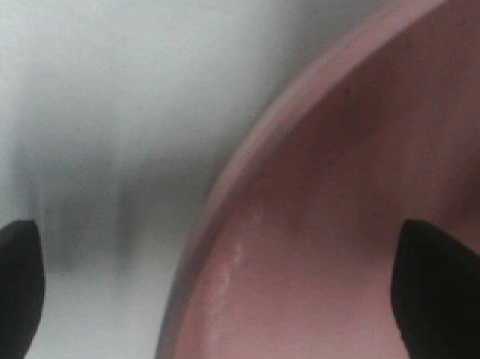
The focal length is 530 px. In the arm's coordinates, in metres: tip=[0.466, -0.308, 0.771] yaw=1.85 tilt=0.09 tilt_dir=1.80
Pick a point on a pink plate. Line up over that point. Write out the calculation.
Pink plate: pixel (323, 239)
Where the gripper would land: (215, 249)
Error right in the image ≈ 0.026 m
Error up in the image ≈ 0.001 m
Image right, in the arm's axes = (cos(yaw), sin(yaw)) = (cos(1.85), sin(1.85)) = (-0.276, 0.961)
Image up, in the arm's axes = (-sin(yaw), cos(yaw)) = (-0.961, -0.276)
Move = error right × image right + error up × image up = 0.026 × (-0.276, 0.961) + 0.001 × (-0.961, -0.276) = (-0.008, 0.025) m
Goal = tip + move = (0.466, -0.308) + (-0.008, 0.025) = (0.458, -0.283) m
Length of the move = √((-0.008)² + 0.025²) = 0.026 m
Already lined up (within 0.02 m)? 0.026 ≥ 0.02, so no
